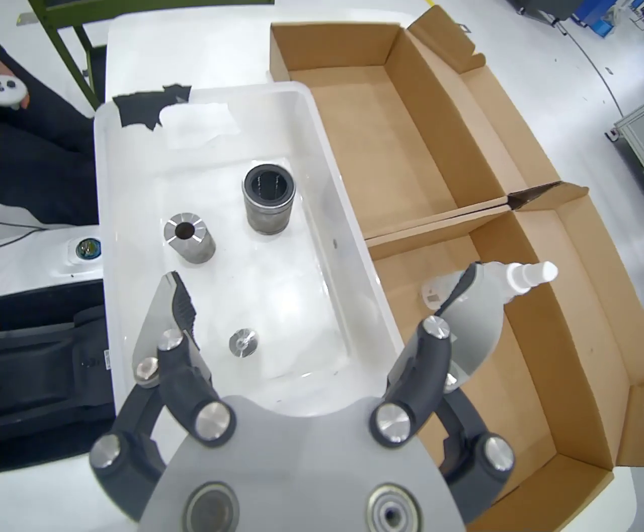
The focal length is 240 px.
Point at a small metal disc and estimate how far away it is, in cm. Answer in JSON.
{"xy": [244, 342], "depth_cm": 20.5}
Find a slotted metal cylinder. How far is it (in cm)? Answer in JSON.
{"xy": [188, 238], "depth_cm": 23.9}
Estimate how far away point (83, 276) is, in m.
0.450
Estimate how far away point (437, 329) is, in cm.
8.1
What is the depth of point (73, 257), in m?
0.451
